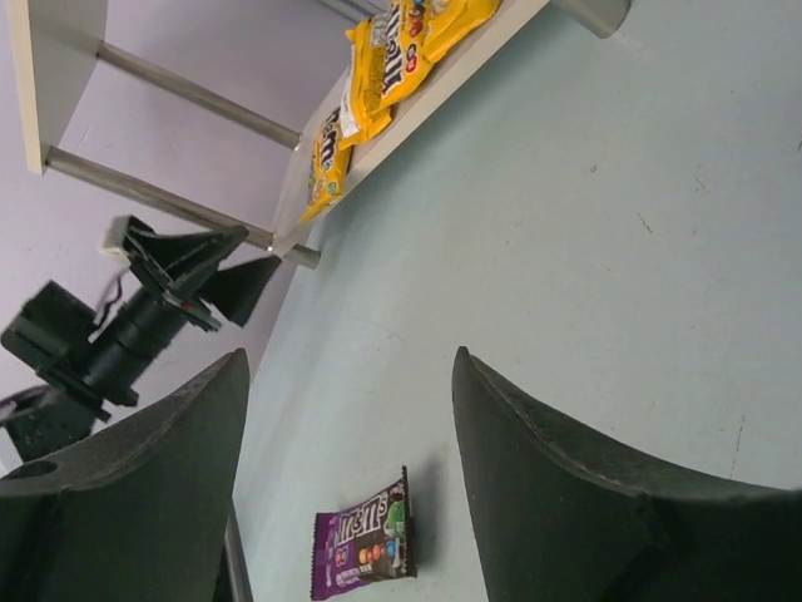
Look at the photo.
The horizontal offset in the image from the tool tip to the purple candy bag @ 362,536 is 7 millimeters to the right.
The horizontal offset in the image from the tool tip to the yellow packet @ 328,166 is 21 millimeters to the left.
